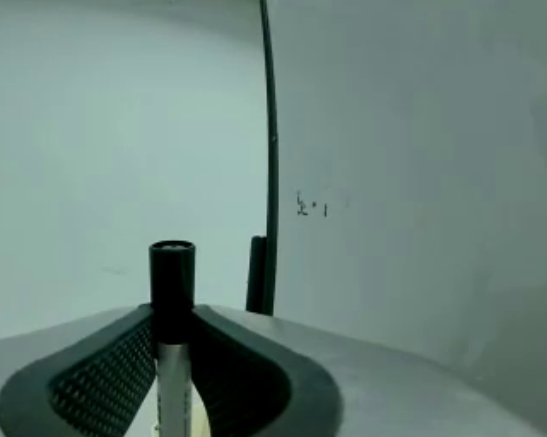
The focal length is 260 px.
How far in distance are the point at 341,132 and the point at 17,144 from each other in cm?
156.4

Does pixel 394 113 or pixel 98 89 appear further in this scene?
pixel 98 89

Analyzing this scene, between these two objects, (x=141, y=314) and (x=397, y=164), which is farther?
(x=397, y=164)

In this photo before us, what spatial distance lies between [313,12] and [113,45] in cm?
176.2

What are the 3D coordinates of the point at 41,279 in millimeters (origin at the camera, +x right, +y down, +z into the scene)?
(-1063, 357, 909)

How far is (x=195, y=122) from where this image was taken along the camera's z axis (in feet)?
5.007

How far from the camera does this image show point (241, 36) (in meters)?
1.932

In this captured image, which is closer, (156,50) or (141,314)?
(141,314)

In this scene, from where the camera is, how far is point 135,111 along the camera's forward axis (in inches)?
51.30

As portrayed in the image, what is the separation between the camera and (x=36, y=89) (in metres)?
0.948

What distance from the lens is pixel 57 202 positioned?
98.9 centimetres

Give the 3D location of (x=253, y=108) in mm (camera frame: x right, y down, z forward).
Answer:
(-108, -799, 1811)

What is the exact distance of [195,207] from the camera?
4.709 ft

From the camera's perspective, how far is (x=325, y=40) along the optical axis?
0.815 ft

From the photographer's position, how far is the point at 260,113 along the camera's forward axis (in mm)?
1839

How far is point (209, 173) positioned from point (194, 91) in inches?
23.95

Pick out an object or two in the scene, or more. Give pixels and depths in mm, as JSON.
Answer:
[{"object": "whiteboard marker", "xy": [173, 311], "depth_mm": 101}]

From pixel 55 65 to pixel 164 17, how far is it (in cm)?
99.9
